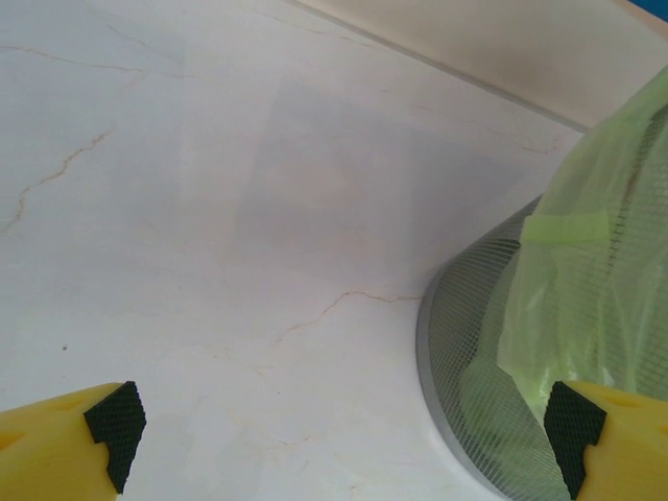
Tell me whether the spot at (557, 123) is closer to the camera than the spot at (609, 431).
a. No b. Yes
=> a.
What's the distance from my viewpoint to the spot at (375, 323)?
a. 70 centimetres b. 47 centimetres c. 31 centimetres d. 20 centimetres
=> c.
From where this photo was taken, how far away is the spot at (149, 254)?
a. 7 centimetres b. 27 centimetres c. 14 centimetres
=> b.
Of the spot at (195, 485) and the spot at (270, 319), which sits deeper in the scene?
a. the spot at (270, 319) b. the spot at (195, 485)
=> a.
